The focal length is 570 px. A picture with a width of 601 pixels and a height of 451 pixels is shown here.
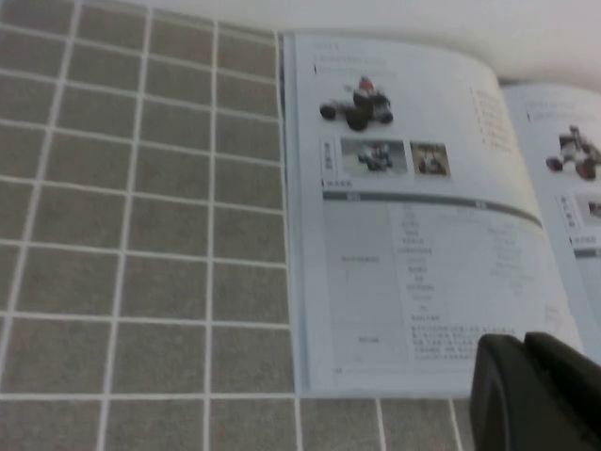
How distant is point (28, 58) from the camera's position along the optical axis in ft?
1.206

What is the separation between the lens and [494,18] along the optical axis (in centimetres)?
46.1

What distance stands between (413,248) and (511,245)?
0.229 feet

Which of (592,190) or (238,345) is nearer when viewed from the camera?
(238,345)

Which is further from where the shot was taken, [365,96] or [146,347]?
[365,96]

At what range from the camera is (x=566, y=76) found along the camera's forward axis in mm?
528

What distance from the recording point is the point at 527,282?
1.218 feet

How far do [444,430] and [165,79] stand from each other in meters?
0.288

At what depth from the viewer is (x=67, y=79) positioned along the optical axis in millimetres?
369

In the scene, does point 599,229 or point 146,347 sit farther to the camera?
point 599,229

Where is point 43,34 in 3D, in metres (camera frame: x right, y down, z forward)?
(-0.168, -0.126, 0.380)

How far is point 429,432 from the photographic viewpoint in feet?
1.081

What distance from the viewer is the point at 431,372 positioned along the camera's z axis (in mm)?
324

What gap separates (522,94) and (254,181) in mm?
271

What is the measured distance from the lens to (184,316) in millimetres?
319

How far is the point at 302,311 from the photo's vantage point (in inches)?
13.41

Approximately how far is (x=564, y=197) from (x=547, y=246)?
60 mm

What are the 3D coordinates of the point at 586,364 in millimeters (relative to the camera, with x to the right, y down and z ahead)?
(47, 23, 96)

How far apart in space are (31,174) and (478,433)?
0.299 meters

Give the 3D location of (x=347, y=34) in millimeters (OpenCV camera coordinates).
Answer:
(37, -151, 459)

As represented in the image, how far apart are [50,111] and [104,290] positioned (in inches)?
4.83
